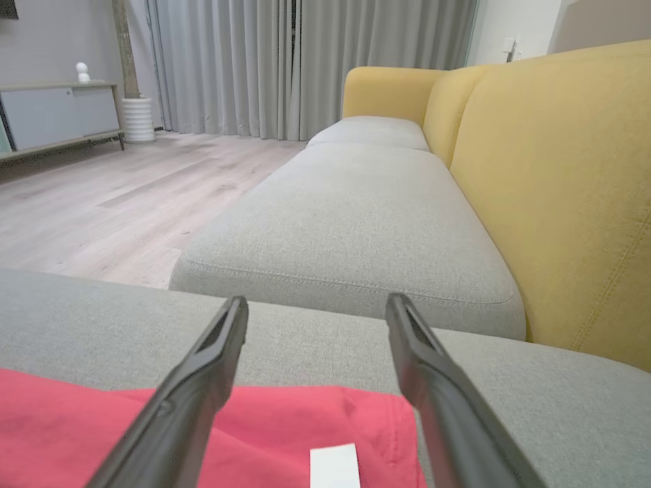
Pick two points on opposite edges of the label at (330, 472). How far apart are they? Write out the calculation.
Physical span: about 2.5 cm
Edge pixels: (310, 472), (358, 472)
Apparent span = 358 - 310 = 48 px
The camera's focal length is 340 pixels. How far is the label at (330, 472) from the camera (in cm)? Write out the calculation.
Distance = focal length * physical span / apparent span = 340 * 2.5 / 48 = 17.7 cm
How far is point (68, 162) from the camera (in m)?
2.351
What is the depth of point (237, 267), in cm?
51.6
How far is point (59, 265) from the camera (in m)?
1.143
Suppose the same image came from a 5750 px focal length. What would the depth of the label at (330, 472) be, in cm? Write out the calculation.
Distance = focal length * physical span / apparent span = 5750 * 2.5 / 48 = 299.5 cm
